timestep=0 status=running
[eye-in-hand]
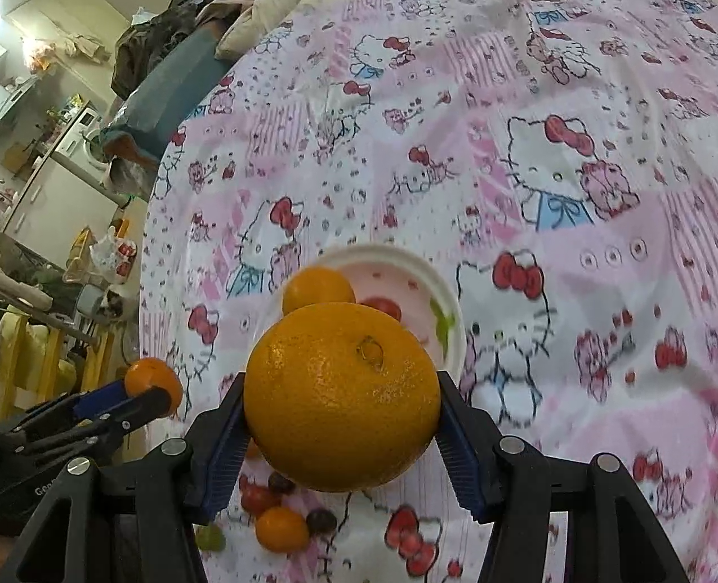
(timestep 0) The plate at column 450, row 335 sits 24.4 centimetres from the camera.
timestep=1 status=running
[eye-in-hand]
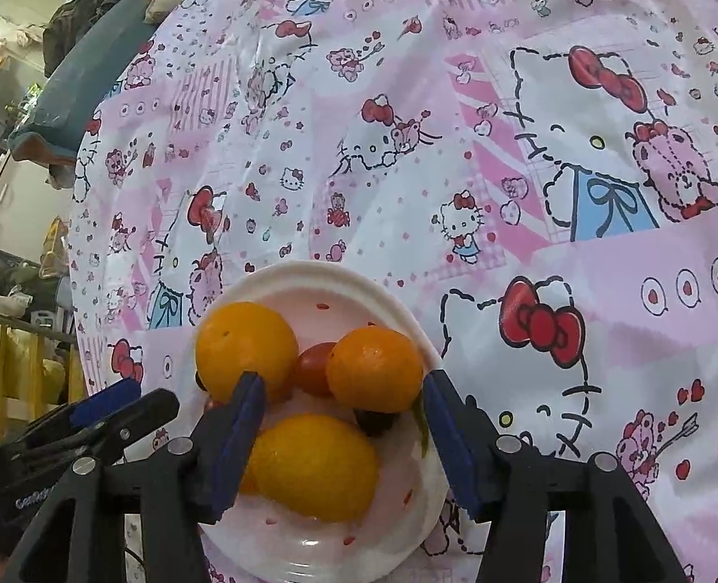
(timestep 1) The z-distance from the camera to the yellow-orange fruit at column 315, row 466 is 13.3 centimetres.
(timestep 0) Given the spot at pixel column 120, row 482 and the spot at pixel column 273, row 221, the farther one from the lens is the spot at pixel column 273, row 221.
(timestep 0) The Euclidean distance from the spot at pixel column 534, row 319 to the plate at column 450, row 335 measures 6.4 centimetres.
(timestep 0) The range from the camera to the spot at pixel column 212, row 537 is 24.1 centimetres.
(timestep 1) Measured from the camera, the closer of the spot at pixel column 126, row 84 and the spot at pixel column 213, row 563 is the spot at pixel column 213, row 563.
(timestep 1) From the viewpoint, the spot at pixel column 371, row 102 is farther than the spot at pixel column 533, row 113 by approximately 5.0 centimetres.
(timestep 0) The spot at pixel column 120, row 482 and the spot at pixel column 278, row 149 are 47.5 centimetres apart.
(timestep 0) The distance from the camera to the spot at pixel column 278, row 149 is 46.0 centimetres.
